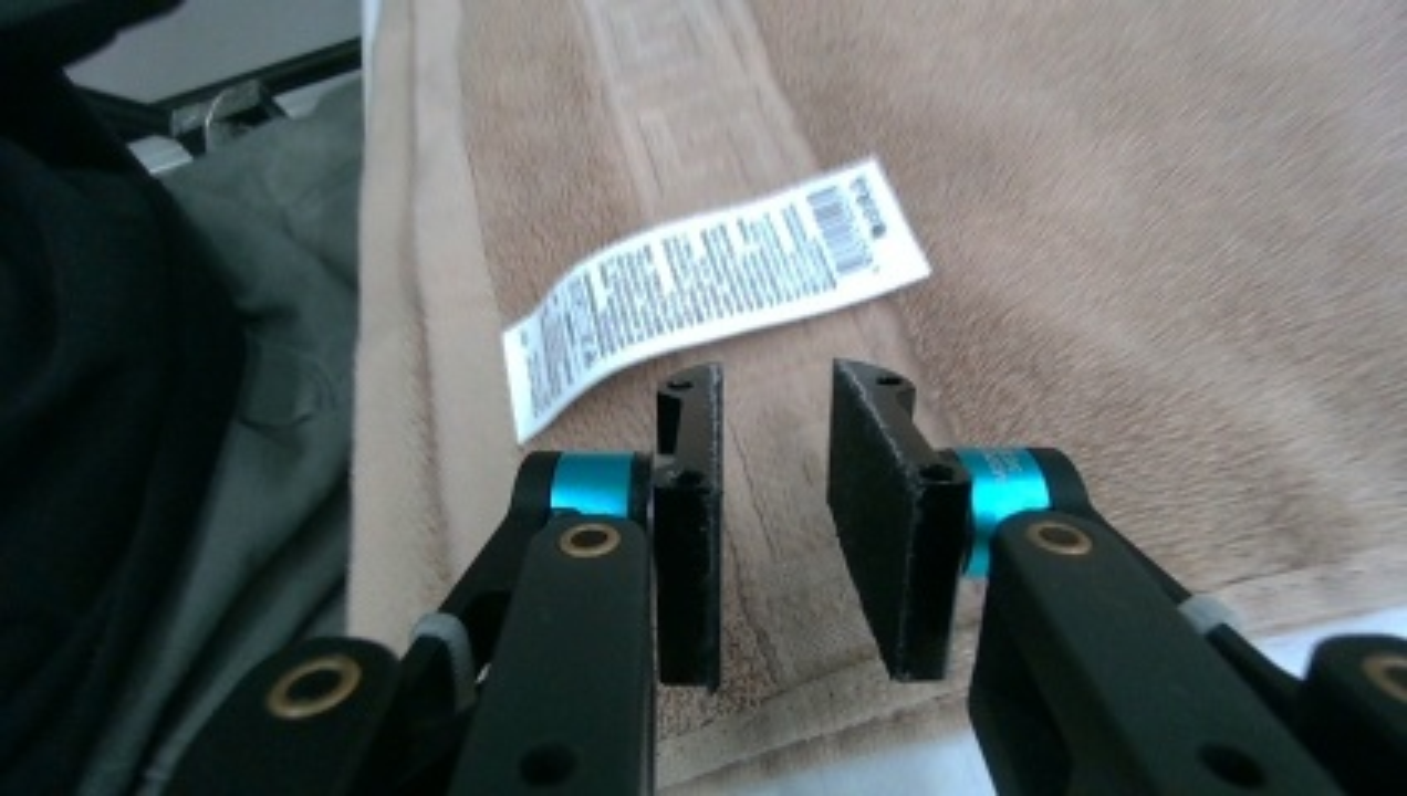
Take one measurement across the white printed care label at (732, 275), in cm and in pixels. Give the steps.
Physical size ≈ 10.0 cm
Edge pixels: (506, 368), (899, 208)
Apparent size = √((899 − 506)² + (368 − 208)²) = 424 px
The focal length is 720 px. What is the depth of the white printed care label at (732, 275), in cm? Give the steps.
Depth = focal length × physical size / apparent size = 720 × 10.0 / 424 = 17.0 cm
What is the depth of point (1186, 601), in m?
0.063
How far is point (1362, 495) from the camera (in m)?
0.121
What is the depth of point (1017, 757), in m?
0.066
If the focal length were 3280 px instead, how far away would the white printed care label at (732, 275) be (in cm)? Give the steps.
Depth = focal length × physical size / apparent size = 3280 × 10.0 / 424 = 77.4 cm
